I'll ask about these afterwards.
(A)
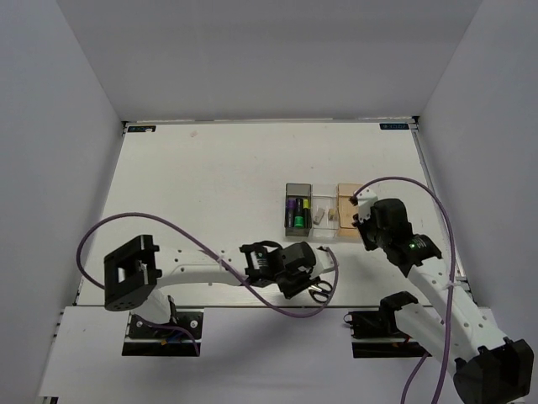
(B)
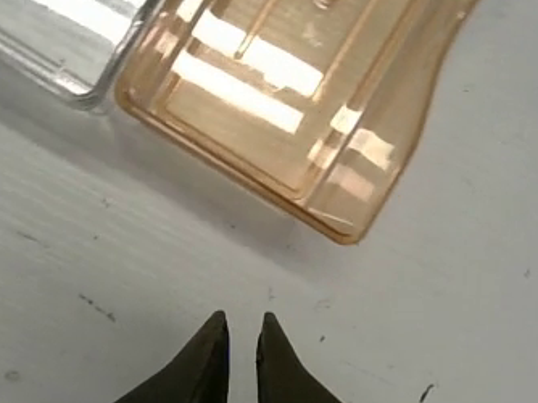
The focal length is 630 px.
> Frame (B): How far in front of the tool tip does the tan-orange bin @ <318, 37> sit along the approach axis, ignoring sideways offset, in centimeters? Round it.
13 centimetres more.
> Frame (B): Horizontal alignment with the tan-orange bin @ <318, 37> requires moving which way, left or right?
Right, that's it.
